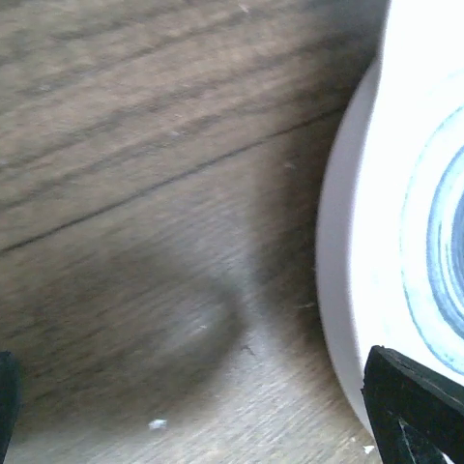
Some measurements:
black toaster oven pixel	not found
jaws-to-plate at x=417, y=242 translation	3.2 in right, then 0.5 in up, then 1.9 in forward
